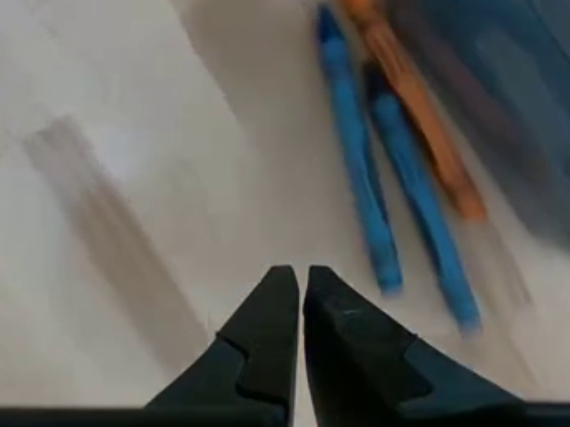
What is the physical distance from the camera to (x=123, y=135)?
0.168m

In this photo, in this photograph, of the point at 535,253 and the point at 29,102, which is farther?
the point at 535,253

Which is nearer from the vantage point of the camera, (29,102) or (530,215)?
(29,102)

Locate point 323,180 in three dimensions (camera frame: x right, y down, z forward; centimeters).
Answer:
(1.2, -1.1, 17.7)

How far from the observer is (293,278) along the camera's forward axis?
102mm

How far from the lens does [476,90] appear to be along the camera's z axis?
0.176 metres

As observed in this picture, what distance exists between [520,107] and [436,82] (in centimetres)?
3.0

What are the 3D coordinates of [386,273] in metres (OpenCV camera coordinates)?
(0.033, 0.019, 0.178)

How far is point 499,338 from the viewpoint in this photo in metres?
0.189

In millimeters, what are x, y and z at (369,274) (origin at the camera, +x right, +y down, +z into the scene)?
(28, 20, 182)

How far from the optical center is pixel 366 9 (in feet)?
0.550

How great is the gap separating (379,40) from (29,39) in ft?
0.356

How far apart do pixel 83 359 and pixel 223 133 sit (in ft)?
0.286

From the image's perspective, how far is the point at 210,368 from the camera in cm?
6.6

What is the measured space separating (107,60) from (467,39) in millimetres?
114

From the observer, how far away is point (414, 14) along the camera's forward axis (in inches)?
6.77

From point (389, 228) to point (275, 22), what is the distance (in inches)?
2.95

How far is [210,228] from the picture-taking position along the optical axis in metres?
0.175

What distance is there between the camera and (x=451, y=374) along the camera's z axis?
0.067 metres

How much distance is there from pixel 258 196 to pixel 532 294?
10.0 cm
